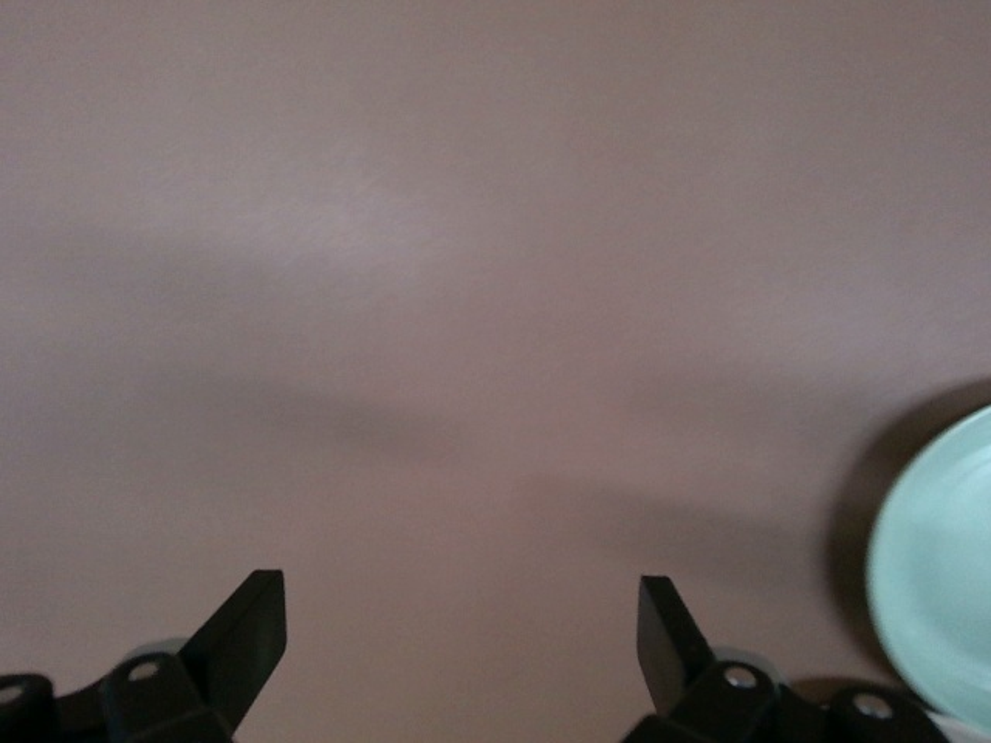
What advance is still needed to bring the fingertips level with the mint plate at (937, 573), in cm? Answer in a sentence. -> Moving straight along its axis, the tool tip reaches the level of the mint plate at (937, 573) after 16.1 cm.
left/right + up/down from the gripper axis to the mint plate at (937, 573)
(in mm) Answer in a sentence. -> The in-plane displacement from the gripper axis to the mint plate at (937, 573) amounts to 252 mm to the right and 60 mm down.
